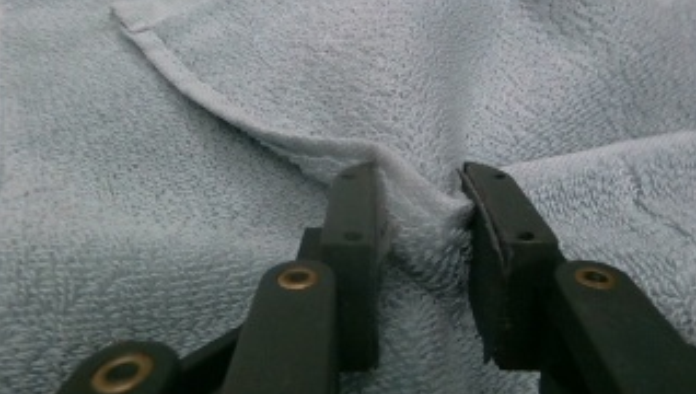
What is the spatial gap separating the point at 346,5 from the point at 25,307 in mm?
112

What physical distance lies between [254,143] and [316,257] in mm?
46

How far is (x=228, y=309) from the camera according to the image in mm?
92

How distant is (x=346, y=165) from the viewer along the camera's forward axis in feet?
0.346

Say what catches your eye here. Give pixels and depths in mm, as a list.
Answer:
- towel (458,42): 136 mm

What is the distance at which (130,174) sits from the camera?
0.352ft

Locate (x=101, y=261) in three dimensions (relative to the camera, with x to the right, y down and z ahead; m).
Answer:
(-0.046, 0.012, 0.092)

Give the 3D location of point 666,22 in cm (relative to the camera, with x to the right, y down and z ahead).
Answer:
(9.9, -5.4, 13.8)

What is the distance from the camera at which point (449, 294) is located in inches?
3.70

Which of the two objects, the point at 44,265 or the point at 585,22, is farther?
the point at 585,22

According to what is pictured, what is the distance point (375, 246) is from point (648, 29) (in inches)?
4.66

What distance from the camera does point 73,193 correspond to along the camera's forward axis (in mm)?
104

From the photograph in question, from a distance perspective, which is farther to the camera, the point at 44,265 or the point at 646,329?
the point at 44,265

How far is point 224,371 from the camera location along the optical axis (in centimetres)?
6.8

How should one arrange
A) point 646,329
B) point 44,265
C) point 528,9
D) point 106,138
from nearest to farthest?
1. point 646,329
2. point 44,265
3. point 106,138
4. point 528,9

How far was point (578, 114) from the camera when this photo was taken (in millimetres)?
127

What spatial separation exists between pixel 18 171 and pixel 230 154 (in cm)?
4.5

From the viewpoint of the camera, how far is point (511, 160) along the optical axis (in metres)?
0.116
